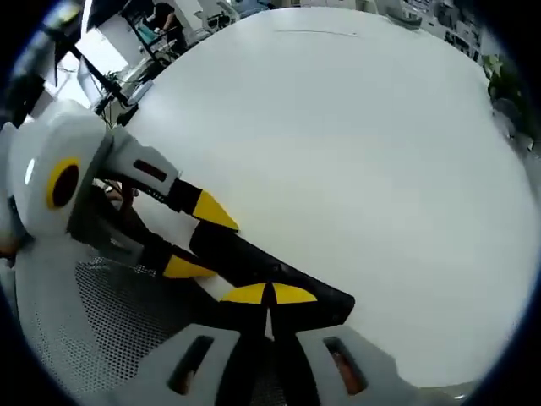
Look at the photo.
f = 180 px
- point (336, 276) z-depth: 13.0 centimeters
- camera proximity point (161, 120) vs point (365, 124): point (365, 124)
- farther target (point (204, 292), point (171, 238)): point (171, 238)
- depth at point (183, 80): 34.8 centimeters
- point (161, 160) distance to camera: 10.4 centimeters
- direct distance point (183, 80)–point (161, 120): 15.9 centimeters
